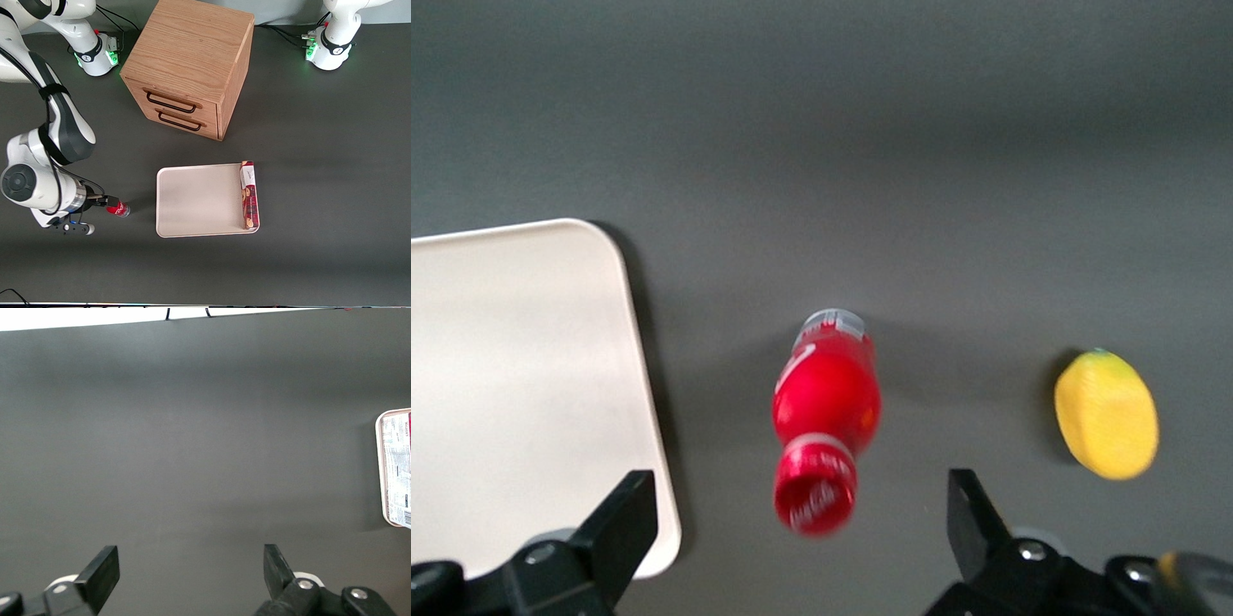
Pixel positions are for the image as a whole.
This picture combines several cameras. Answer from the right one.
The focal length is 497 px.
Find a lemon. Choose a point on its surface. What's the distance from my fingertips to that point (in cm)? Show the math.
Where the fingertips would meet: pixel (797, 478), depth ≈ 15.5 cm
Lemon: pixel (1106, 417), depth ≈ 29.1 cm
Ahead = object depth − fingertip depth = 29.1 − 15.5 = 13.6 cm
Right of the fingertips ≈ 17.5 cm
Down from the fingertips ≈ 1.1 cm
Straight-line distance = √(ahead² + right² + down²) = √(13.6² + 17.5² + 1.1²) = 22.2 cm
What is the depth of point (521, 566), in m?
0.094
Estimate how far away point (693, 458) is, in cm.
34.7
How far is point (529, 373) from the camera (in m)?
0.340
